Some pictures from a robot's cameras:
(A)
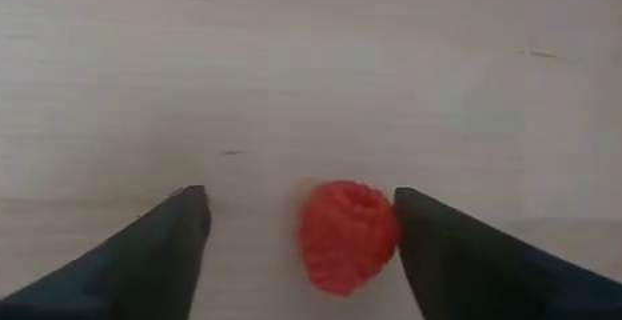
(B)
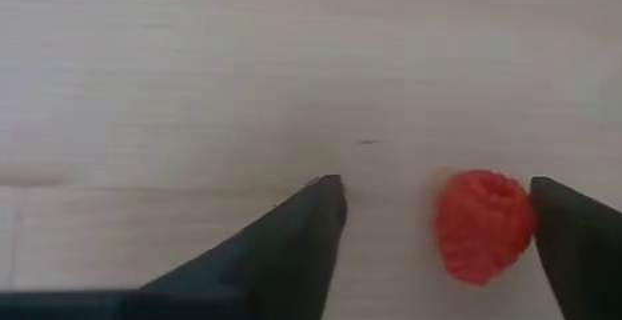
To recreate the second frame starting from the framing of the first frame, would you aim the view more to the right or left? Left.
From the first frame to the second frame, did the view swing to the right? No.
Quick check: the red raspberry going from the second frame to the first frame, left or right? Left.
